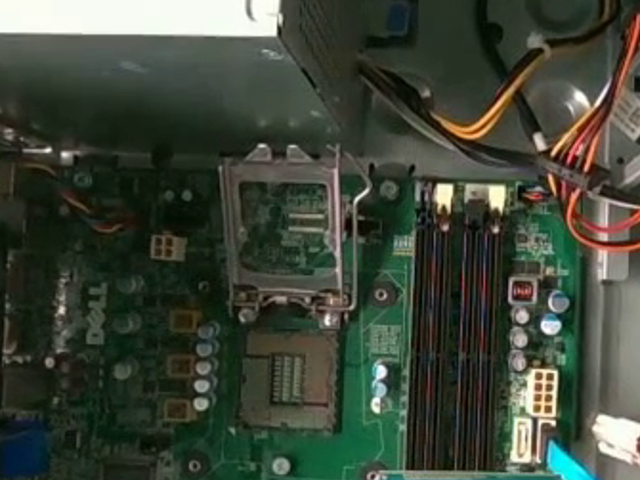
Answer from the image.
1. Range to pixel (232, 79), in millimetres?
221 millimetres.
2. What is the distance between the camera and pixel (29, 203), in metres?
0.326 metres.
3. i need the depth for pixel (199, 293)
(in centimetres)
32.3 centimetres.
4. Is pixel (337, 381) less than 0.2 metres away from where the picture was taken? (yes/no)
No.
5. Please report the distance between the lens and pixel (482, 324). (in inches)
11.7 inches.
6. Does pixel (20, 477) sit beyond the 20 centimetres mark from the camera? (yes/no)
Yes.
